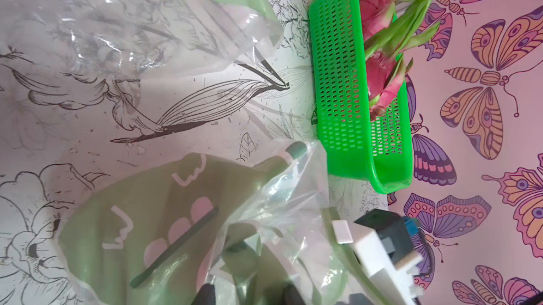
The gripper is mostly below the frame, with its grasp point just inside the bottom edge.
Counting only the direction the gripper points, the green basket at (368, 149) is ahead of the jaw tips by twenty-four centimetres.
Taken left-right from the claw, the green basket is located sixteen centimetres right.
